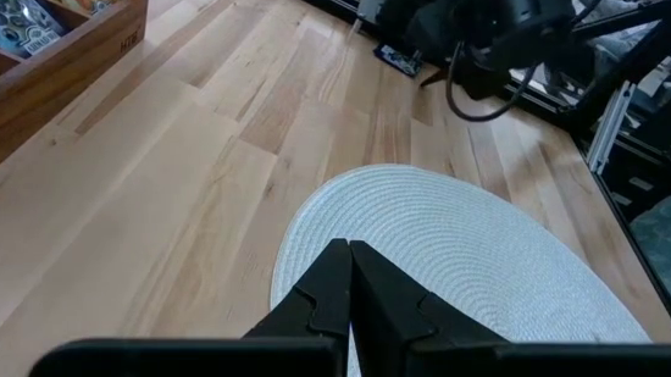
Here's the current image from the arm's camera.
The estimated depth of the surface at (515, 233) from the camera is 41.2 cm.
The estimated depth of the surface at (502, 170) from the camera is 50.1 cm.
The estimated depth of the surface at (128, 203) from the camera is 25.1 cm.
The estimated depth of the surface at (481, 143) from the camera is 52.8 cm.
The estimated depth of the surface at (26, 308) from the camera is 18.7 cm.
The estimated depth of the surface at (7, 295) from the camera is 18.8 cm.
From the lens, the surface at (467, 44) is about 47.1 cm away.
